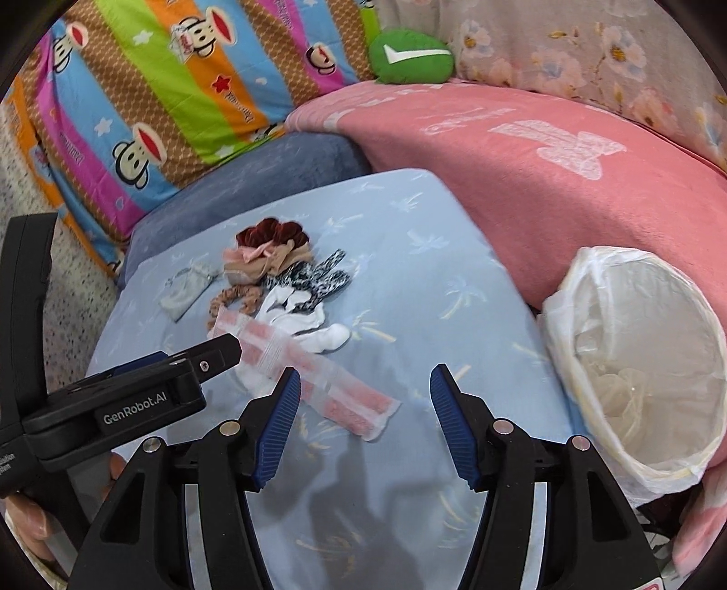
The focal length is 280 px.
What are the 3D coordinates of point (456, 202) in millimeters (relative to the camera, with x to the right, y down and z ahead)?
(121, -138, 346)

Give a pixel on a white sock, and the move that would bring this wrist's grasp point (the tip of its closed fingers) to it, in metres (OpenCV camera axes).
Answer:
(330, 337), offset (-0.031, -0.008, 0.113)

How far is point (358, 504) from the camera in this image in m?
0.15

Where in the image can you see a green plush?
(409,57)

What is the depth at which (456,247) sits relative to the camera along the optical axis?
11.18 inches

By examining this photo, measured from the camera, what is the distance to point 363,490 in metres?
0.16

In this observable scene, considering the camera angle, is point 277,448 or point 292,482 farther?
point 292,482

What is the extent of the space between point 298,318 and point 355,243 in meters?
0.12

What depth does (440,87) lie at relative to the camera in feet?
2.35

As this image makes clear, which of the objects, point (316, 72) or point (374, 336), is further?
point (316, 72)

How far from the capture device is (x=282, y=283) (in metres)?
0.28

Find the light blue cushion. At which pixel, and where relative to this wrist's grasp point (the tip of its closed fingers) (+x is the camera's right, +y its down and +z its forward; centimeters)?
[432, 295], offset (5.9, -4.5, 12.1)

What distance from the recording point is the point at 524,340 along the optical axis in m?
0.20

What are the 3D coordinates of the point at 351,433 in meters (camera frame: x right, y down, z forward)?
(-0.010, 0.091, 0.186)

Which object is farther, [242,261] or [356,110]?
[356,110]

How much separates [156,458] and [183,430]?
0.21m

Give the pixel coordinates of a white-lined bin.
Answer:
(636,363)

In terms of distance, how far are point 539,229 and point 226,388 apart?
0.43 metres

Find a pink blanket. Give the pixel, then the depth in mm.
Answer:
(545, 173), 287 mm

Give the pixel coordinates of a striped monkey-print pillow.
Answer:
(159, 91)

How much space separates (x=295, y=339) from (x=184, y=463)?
17.1 centimetres

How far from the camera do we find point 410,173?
0.42 meters

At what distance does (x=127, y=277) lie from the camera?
1.656ft
